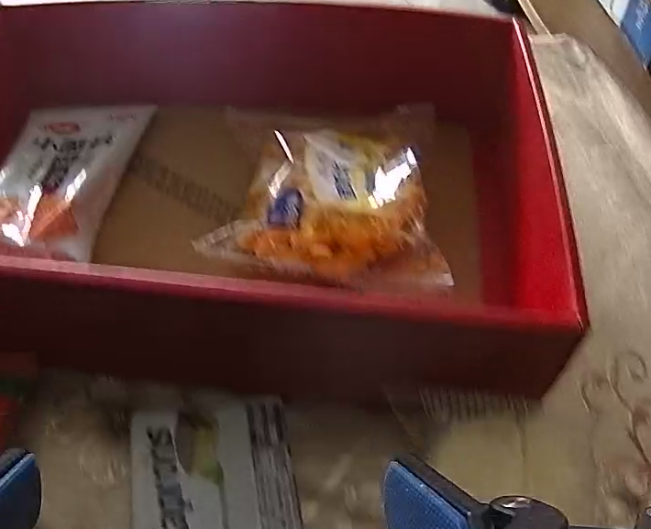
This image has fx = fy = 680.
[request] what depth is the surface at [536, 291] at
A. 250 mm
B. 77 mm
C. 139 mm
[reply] A. 250 mm
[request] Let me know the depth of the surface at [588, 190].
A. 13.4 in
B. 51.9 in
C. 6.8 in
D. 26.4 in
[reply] A. 13.4 in
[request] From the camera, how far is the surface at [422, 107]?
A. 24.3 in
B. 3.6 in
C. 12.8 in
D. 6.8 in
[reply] C. 12.8 in
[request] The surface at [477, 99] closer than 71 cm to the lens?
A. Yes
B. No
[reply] A. Yes
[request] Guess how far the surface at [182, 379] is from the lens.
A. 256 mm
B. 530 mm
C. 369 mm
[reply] A. 256 mm
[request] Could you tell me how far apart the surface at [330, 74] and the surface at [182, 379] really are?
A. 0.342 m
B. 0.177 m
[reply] B. 0.177 m
